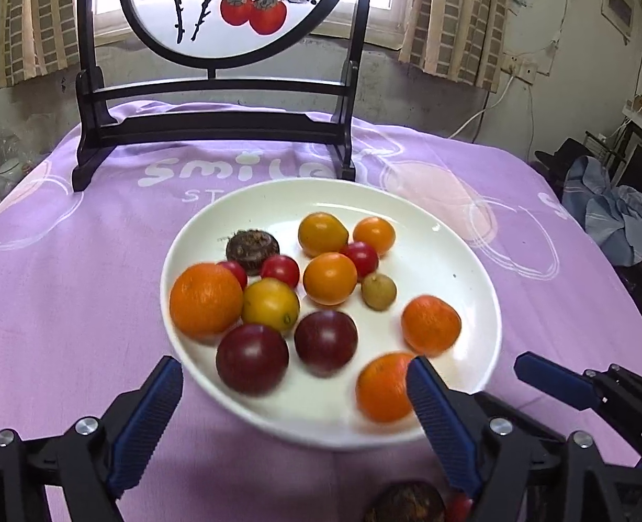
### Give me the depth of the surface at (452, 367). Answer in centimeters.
20.5cm

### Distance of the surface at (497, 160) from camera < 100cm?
Yep

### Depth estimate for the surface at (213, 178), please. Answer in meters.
0.338m

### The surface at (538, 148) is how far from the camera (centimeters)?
107.6cm

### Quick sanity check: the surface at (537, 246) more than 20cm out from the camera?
Yep

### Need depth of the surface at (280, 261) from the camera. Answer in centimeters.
22.7cm

